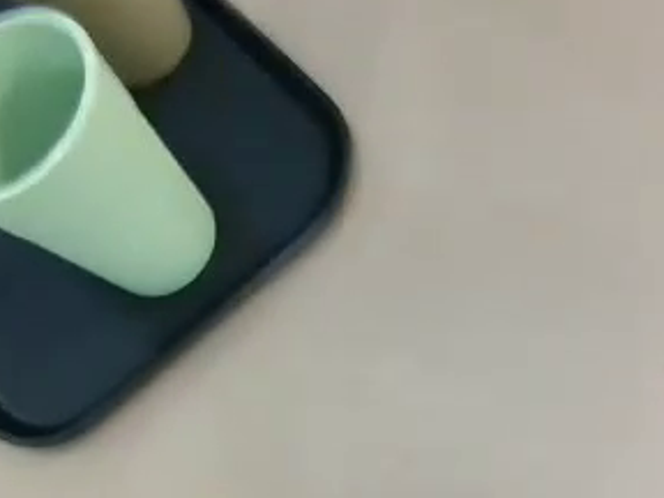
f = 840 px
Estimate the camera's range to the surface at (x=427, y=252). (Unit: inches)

The z-distance from the camera to the surface at (x=427, y=252) is 16.5 inches.

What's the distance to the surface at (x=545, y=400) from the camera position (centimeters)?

The surface at (x=545, y=400) sits 38.2 centimeters from the camera.

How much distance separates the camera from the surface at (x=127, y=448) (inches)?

From the viewpoint of this photo, the surface at (x=127, y=448) is 16.5 inches away.

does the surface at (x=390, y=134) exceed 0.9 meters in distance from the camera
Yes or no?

no

